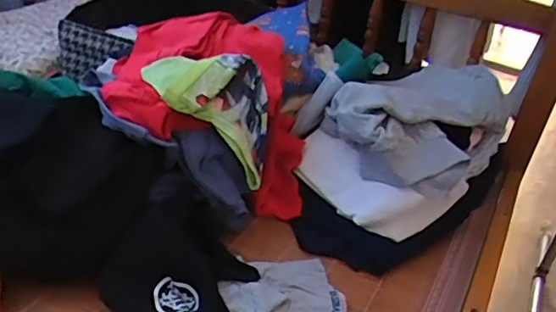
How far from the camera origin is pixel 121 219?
719mm

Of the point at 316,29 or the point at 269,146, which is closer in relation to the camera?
the point at 269,146

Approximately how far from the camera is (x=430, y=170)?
0.811 metres

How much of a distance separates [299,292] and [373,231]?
0.167 meters

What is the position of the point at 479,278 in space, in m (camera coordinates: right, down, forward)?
(0.306, 0.186, 0.827)

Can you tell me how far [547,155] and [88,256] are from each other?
2130 millimetres

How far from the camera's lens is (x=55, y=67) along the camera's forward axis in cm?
107.8

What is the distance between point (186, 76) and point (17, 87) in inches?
14.13

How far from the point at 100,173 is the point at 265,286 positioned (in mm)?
269

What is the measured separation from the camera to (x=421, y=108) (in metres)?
0.874

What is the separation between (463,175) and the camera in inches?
32.68

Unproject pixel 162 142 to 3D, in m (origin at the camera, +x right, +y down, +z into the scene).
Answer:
(-0.159, -0.018, 0.747)

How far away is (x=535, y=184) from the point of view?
194.5 cm

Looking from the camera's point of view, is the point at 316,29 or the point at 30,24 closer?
the point at 30,24

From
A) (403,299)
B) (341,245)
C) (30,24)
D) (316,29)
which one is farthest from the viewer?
(316,29)

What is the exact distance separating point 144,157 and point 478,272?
1.741 ft

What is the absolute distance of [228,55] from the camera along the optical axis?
30.54 inches

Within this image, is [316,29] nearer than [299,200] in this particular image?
No

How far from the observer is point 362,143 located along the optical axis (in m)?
0.817

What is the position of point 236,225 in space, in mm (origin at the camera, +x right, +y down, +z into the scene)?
(-63, 105, 820)

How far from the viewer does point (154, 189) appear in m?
0.743

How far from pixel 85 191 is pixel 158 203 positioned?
0.097 m

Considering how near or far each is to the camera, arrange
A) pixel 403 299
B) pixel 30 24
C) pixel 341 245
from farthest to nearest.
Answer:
pixel 30 24 → pixel 341 245 → pixel 403 299
